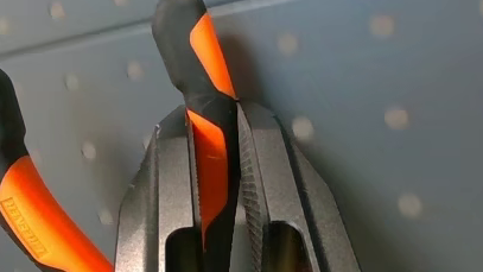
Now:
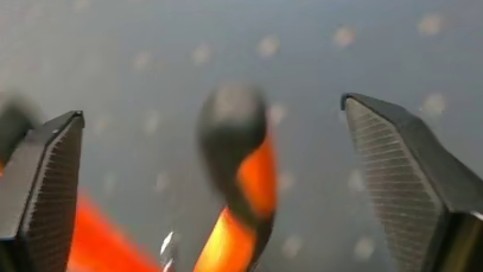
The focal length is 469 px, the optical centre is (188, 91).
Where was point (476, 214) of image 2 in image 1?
on the gripper
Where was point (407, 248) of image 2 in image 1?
on the gripper
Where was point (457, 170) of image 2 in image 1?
on the gripper
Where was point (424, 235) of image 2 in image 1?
on the gripper
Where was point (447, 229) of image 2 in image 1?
on the gripper
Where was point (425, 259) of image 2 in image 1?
on the gripper
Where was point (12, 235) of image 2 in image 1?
on the gripper
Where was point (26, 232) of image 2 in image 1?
on the gripper
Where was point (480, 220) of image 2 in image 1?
on the gripper
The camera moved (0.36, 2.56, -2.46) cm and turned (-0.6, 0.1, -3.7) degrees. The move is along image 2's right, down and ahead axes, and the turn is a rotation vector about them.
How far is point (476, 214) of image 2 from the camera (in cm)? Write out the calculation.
Match in image 1: it moves with the camera, so can't triangulate
Depth: about 7.8 cm
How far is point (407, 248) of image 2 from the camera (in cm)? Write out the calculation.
Match in image 1: it moves with the camera, so can't triangulate
Depth: about 9.3 cm
